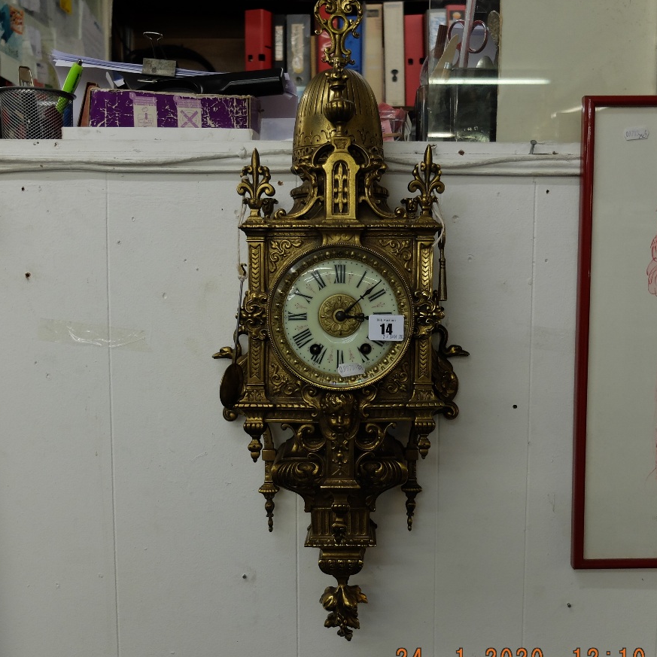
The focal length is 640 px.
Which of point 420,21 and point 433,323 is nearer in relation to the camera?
point 433,323

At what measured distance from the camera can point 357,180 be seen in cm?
97

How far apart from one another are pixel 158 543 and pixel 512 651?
26.2 inches

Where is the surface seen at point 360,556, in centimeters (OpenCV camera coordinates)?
(5, 37, 102)

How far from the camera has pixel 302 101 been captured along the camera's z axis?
1018 mm

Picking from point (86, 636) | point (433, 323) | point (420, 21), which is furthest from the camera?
point (420, 21)

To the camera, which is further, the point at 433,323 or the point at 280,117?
the point at 280,117

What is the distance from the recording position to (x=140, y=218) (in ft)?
3.63

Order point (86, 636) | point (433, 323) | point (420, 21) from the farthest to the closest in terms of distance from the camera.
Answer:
point (420, 21) > point (86, 636) > point (433, 323)

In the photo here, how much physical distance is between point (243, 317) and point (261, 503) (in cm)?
36

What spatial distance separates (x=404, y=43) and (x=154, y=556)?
149cm

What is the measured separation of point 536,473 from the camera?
112 cm

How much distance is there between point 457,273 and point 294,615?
672 mm

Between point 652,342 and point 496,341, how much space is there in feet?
0.87

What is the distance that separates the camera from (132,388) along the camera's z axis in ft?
3.67

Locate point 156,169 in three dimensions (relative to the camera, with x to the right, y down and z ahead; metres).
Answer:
(-0.29, -0.27, 1.10)

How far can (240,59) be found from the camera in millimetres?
2097

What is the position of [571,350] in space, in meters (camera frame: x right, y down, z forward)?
(0.43, 0.04, 1.12)

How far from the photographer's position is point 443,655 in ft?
3.74

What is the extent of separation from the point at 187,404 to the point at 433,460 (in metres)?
0.44

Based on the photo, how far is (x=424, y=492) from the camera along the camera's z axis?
112 cm

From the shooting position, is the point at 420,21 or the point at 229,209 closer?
the point at 229,209

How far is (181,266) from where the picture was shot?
1.11 meters
